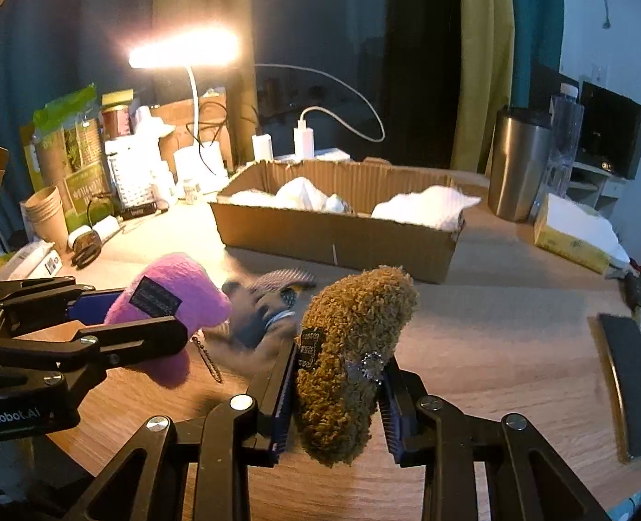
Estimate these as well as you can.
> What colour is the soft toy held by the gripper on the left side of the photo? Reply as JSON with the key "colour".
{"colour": "pink"}
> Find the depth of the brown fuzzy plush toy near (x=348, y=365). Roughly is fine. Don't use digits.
Nine centimetres
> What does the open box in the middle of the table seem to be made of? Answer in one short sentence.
It seems to be made of cardboard.
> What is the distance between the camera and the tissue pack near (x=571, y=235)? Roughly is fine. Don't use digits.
Twenty-five centimetres
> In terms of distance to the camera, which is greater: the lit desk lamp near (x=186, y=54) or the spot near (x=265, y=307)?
The lit desk lamp
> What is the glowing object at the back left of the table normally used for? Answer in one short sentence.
It is used to light up the desk.
